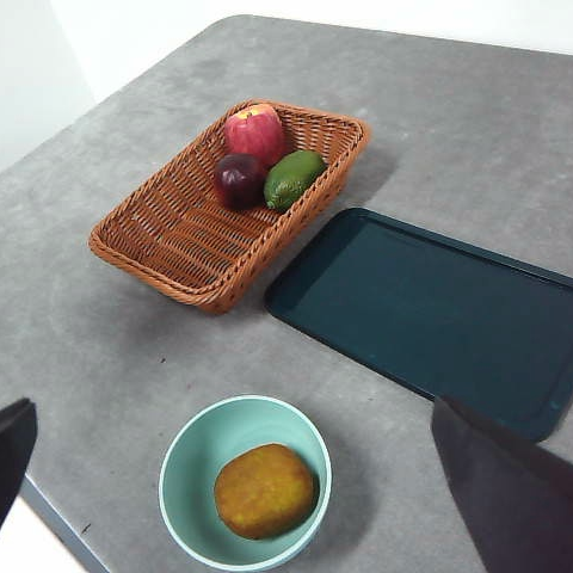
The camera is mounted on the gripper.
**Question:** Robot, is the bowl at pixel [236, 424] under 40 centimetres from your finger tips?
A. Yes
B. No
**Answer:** A

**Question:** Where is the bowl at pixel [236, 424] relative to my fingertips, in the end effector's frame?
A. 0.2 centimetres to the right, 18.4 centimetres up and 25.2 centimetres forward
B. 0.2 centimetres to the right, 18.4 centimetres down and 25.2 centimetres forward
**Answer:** B

